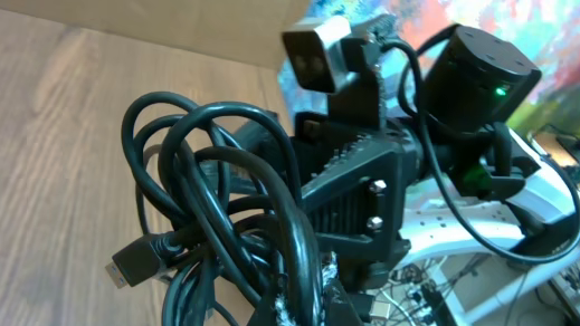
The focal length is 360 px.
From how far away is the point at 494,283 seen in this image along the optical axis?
1.776 m

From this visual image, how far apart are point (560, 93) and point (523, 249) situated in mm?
971

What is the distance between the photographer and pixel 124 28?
0.739m

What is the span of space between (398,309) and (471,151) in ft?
4.790

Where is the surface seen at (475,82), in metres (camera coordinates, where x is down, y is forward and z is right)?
(-0.053, 0.229, 0.121)

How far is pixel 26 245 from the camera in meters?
0.419

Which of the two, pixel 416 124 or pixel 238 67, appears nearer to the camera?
pixel 416 124

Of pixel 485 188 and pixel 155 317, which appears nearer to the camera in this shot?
pixel 485 188

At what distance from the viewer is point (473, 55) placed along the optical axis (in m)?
0.222

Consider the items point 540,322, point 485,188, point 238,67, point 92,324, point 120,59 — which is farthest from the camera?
point 540,322

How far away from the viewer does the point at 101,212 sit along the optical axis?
0.476m

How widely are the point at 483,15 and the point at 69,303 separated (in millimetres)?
1016

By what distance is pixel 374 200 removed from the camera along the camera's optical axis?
184mm

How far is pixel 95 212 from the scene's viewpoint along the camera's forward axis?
473 millimetres

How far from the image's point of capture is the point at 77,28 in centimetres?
71.4

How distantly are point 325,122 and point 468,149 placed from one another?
131 mm

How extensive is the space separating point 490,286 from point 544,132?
2.866 feet

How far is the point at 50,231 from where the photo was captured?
1.437 ft

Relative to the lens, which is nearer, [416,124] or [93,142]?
[416,124]

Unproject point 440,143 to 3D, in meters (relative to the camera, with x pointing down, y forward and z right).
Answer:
(-0.015, 0.273, 0.117)

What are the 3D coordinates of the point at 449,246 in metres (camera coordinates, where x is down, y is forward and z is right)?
(0.101, 0.426, 0.194)

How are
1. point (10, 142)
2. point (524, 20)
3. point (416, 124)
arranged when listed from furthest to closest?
point (524, 20) → point (10, 142) → point (416, 124)

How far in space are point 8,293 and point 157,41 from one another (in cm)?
54.7
